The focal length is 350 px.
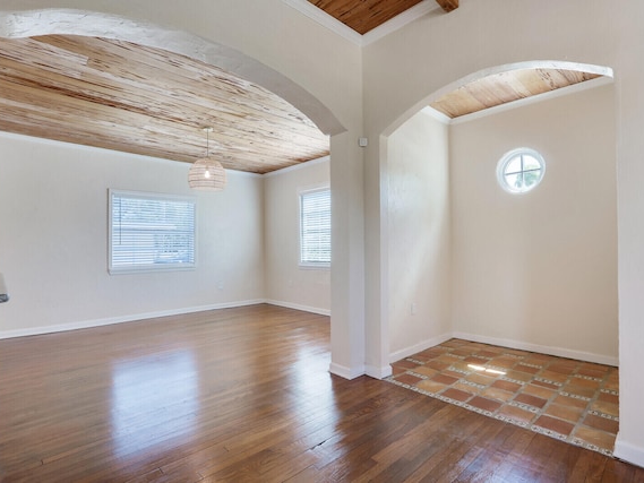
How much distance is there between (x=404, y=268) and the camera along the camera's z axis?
149 inches

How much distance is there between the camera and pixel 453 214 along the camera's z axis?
14.9ft

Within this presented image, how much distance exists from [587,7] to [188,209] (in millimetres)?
6170

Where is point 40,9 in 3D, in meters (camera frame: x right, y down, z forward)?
(-1.31, -1.08, 1.69)

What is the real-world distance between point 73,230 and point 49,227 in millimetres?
282

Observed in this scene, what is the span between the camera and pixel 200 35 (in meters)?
2.17

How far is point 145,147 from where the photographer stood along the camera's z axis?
556 centimetres

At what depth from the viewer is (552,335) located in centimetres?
374

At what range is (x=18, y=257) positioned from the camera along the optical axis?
497cm

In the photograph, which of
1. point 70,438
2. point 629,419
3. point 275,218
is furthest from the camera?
point 275,218

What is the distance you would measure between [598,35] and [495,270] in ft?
8.91

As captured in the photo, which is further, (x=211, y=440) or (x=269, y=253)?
(x=269, y=253)

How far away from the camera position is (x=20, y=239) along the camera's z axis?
499cm

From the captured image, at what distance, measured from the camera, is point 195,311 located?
21.8 ft

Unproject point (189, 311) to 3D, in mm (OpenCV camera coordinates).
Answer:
(-2423, 1289, 6579)

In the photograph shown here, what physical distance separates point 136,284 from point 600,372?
633 cm

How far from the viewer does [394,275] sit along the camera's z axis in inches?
144

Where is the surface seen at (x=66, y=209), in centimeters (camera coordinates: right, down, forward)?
(-377, -47, 534)

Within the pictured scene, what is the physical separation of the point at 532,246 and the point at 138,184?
589 cm

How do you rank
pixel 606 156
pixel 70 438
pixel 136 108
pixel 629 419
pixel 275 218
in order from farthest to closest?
pixel 275 218 → pixel 136 108 → pixel 606 156 → pixel 70 438 → pixel 629 419

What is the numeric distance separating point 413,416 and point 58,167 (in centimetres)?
577

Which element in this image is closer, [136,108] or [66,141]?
[136,108]
